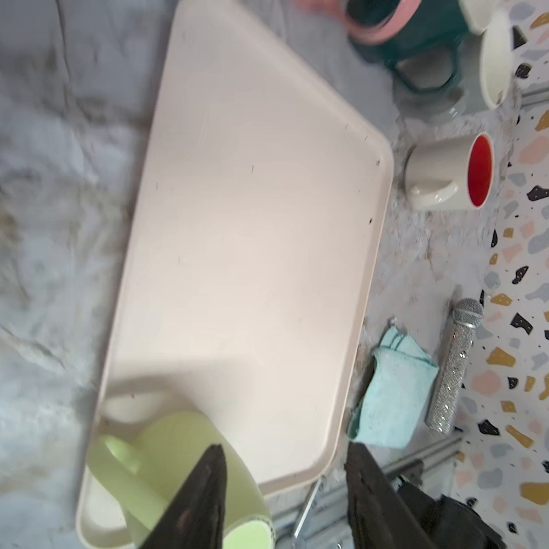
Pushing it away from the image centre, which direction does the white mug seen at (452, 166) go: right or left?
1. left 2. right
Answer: 2
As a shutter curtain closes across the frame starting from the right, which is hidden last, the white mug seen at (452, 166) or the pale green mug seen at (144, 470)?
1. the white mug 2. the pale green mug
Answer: 2
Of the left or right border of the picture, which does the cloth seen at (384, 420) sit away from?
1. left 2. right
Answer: 1
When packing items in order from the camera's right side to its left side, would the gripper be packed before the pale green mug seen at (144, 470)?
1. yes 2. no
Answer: 1
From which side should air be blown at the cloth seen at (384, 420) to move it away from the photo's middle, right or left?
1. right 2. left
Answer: 2
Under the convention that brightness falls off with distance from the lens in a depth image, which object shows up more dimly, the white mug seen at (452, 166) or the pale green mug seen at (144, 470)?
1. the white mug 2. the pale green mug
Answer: 1
